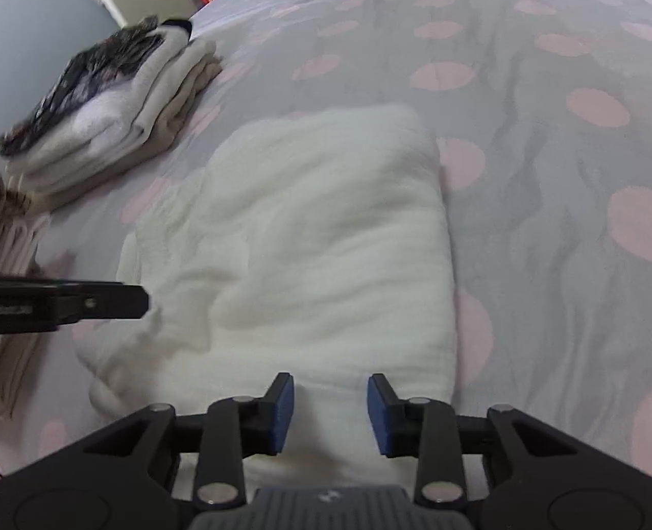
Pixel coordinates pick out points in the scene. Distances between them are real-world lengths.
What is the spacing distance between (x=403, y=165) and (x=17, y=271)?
0.420 metres

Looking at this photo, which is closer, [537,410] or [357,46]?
[537,410]

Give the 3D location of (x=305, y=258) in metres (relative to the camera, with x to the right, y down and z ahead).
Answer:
(-0.010, -0.003, 0.181)

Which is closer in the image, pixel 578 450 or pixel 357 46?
pixel 578 450

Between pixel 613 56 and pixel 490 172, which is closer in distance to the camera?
pixel 490 172

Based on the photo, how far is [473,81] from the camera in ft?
1.124

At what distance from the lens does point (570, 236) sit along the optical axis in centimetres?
21.7

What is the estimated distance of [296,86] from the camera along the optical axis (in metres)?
0.447

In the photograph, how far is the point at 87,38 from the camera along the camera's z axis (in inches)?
54.71

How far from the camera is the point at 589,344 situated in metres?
0.176

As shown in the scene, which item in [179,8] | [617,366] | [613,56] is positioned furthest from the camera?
[179,8]

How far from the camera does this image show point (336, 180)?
0.620 feet

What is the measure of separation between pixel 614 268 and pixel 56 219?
0.714 meters

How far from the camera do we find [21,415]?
1.023 feet

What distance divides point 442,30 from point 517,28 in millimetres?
106

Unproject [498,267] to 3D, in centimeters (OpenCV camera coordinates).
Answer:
(10.8, 0.0, 22.5)

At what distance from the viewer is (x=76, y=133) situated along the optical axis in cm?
39.5

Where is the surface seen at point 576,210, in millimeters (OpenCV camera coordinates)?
(175, -41, 225)

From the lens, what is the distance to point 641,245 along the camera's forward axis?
19.2 cm

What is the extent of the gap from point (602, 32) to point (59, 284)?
0.644 m

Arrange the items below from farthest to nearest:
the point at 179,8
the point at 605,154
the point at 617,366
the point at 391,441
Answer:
the point at 179,8 → the point at 605,154 → the point at 617,366 → the point at 391,441

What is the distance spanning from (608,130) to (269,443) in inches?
13.86

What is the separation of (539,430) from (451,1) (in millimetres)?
655
